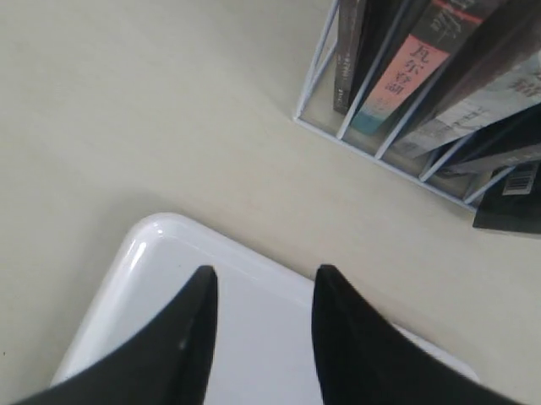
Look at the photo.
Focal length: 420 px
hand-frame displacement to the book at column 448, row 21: 6.0 cm to the right, 7.4 cm up and 4.6 cm forward
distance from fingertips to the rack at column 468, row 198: 21.3 cm
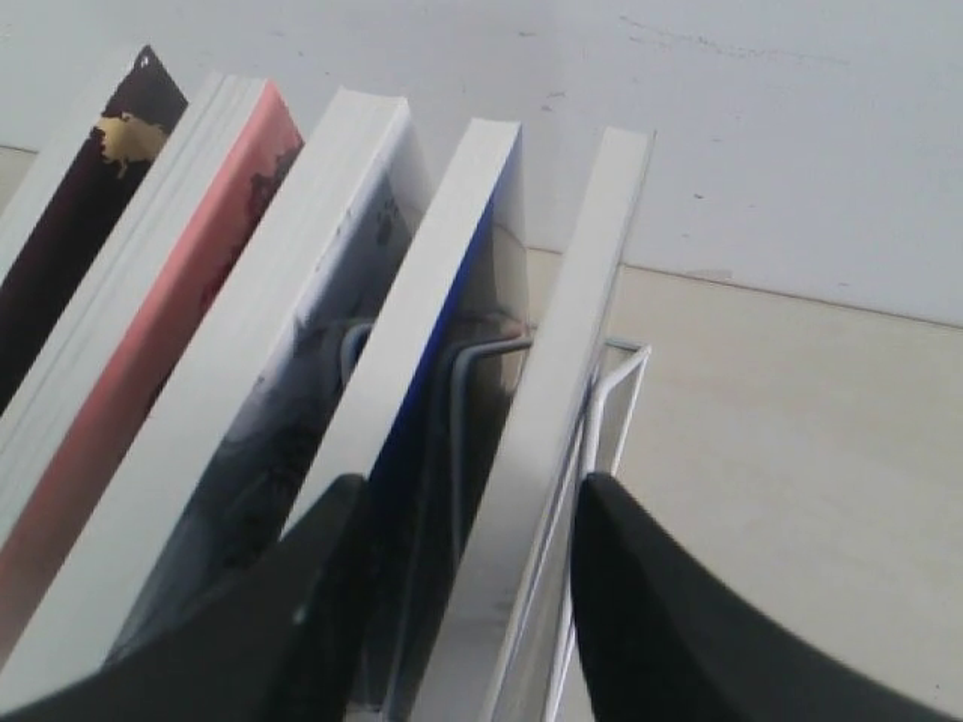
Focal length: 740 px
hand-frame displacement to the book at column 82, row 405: 8.0 cm to the left, 0.4 cm up and 3.8 cm forward
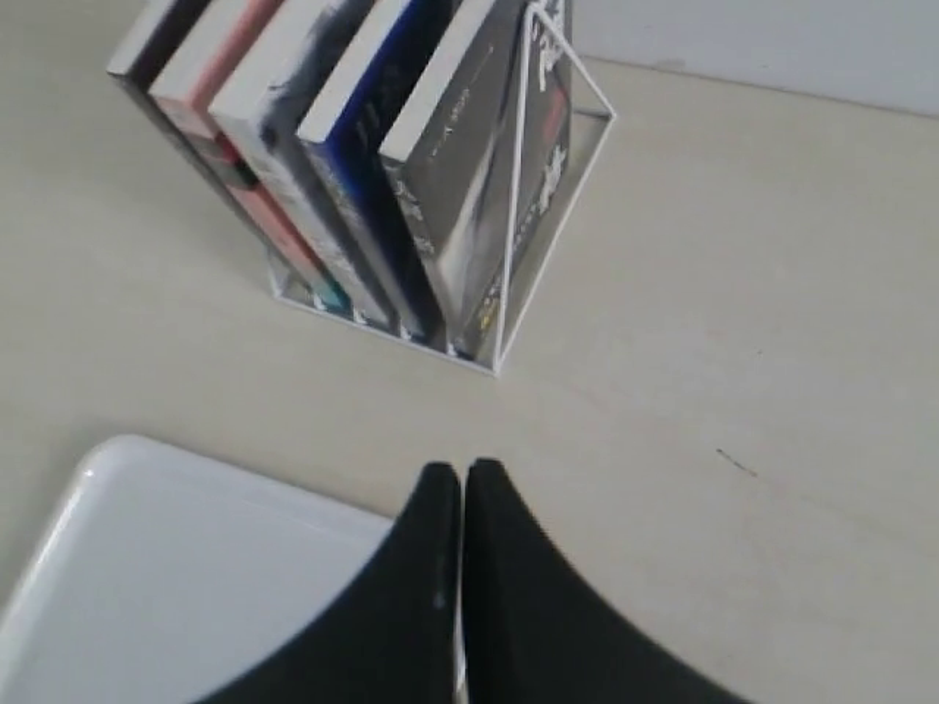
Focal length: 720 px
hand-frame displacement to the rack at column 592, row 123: 8.8 cm to the right, 2.7 cm up and 39.2 cm forward
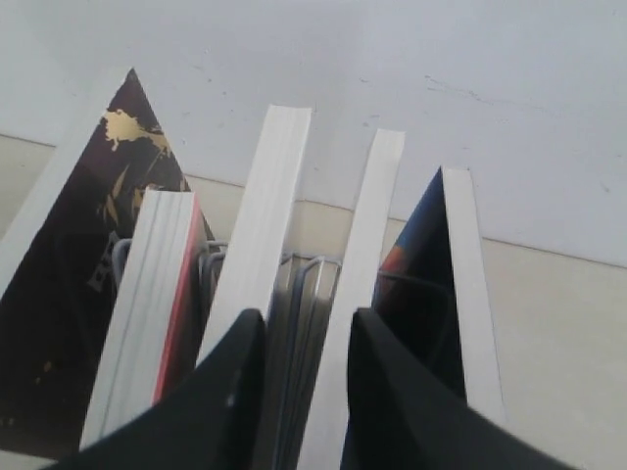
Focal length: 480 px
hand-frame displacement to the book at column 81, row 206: 8.7 cm to the left, 1.0 cm up and 7.6 cm forward
